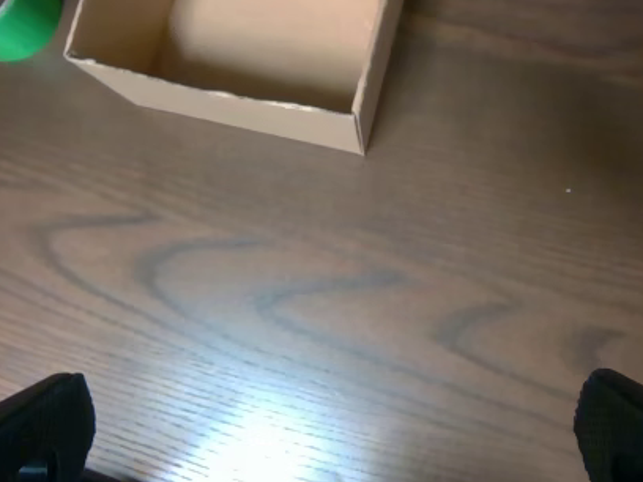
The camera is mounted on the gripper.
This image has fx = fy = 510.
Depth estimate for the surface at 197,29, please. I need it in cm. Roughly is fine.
The surface at 197,29 has a depth from the camera of 42 cm.
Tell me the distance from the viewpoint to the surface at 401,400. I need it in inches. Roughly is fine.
The camera is separated from the surface at 401,400 by 15 in.
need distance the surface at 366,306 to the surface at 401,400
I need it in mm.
The estimated distance from the surface at 401,400 to the surface at 366,306 is 72 mm.
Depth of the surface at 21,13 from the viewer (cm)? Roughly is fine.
Measured from the camera, the surface at 21,13 is 40 cm away.
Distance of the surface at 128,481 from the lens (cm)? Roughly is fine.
The surface at 128,481 sits 40 cm from the camera.
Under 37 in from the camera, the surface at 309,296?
Yes
